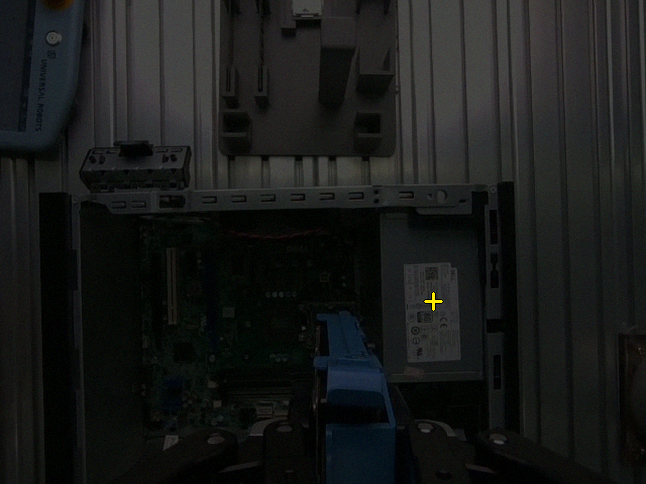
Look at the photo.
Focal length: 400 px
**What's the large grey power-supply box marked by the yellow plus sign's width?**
3 inches.

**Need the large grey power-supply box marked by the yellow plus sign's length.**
5 inches.

